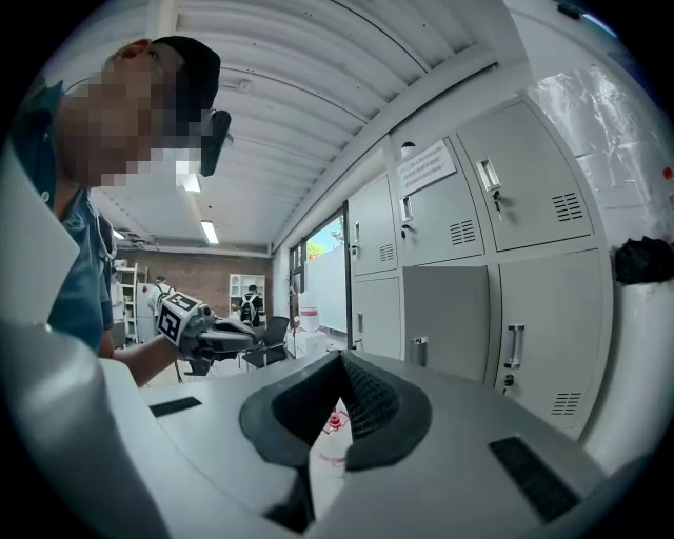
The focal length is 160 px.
Looking at this photo, is pixel column 328, row 337 or pixel column 467, row 173 farther from where the picture was taken?
pixel column 328, row 337

Please compute the straight-line distance between pixel column 277, row 306 and pixel column 429, row 165. (in meters) Roughly is fine.
4.6

How far from the camera would you say pixel column 370, row 160 is (meters)? Roughly is fine.
1.5

Work out how far pixel column 429, row 165 is from the camera's viewpoint. (in meters) Roughly is fine.
0.5

Where along the depth axis is pixel column 300, row 280, counting from the camera (meters)? Roughly is fine.
3.8

Along the viewing direction, how far away is pixel column 277, row 306 (meters)? Roughly is fine.
4.3

I'd like the distance from the camera to pixel column 276, row 246. (in meters) Roughly is fine.
4.3

